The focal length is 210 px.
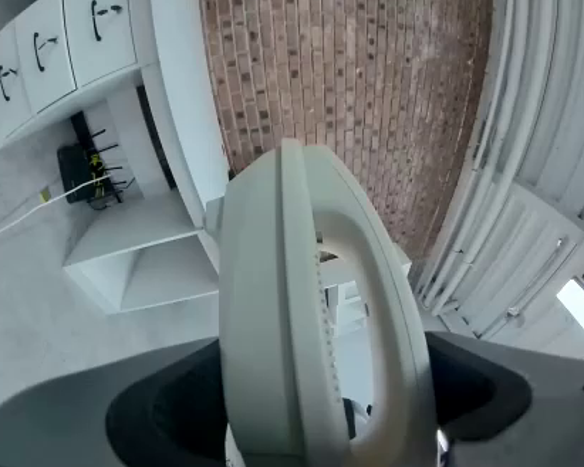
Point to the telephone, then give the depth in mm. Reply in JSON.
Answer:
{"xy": [307, 371], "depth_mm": 60}

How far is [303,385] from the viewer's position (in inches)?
2.28

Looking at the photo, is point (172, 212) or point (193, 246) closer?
point (172, 212)

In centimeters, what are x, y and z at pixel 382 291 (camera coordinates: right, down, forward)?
(3.3, 2.2, 7.4)

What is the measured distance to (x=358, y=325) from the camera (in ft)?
7.000

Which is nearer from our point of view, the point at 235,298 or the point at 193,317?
the point at 235,298

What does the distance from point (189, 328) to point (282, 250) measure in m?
1.598

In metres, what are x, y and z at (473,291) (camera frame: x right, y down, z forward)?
(2.050, 0.678, 1.885)

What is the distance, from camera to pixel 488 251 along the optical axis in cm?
154.2

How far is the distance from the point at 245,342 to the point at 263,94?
111.9 cm

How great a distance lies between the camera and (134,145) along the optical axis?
0.833 metres

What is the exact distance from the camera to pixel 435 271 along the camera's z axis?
2059 mm

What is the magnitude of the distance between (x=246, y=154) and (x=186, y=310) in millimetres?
1135

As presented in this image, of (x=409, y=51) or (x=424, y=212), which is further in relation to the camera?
(x=424, y=212)

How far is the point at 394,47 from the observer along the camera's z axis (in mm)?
834

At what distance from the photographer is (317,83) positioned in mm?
928

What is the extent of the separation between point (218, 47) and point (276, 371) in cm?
115.4

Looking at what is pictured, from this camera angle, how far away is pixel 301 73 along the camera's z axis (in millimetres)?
891
